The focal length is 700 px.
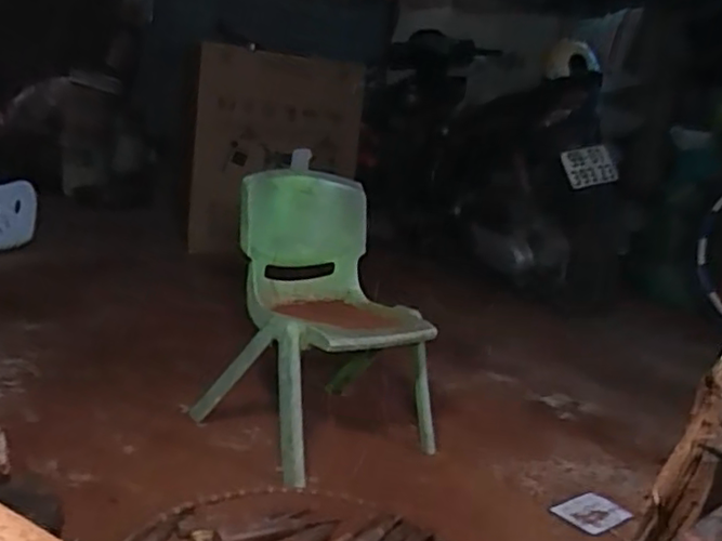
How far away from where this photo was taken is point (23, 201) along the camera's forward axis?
267.2 cm

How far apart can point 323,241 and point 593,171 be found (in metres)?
1.293

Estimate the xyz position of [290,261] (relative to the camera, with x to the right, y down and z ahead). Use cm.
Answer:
(-14.1, -1.8, 140.3)

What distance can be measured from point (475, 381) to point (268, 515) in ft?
2.921

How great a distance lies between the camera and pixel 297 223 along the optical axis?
139.3cm

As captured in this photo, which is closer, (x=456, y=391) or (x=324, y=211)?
(x=324, y=211)

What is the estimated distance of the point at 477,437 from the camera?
1.430m

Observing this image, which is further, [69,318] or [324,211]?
[69,318]

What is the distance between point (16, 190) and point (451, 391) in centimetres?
185.0

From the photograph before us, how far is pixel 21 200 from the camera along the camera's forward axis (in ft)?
8.738

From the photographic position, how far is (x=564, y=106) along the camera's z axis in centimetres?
224.1

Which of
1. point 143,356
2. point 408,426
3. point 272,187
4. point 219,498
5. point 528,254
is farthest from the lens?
point 528,254

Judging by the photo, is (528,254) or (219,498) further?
(528,254)

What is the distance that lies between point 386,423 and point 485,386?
0.424 m

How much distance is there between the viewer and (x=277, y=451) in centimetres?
130.0

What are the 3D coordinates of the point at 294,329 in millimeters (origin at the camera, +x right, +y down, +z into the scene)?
(-112, 100, 1192)

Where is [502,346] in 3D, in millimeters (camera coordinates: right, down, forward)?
(417, 224, 2060)

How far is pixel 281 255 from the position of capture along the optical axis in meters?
1.358

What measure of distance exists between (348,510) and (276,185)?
0.608 m

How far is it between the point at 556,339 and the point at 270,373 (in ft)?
3.197

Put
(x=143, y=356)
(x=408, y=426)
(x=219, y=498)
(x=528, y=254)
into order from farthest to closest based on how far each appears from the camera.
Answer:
(x=528, y=254), (x=143, y=356), (x=408, y=426), (x=219, y=498)

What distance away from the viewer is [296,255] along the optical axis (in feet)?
4.579

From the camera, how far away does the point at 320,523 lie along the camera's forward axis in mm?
1058
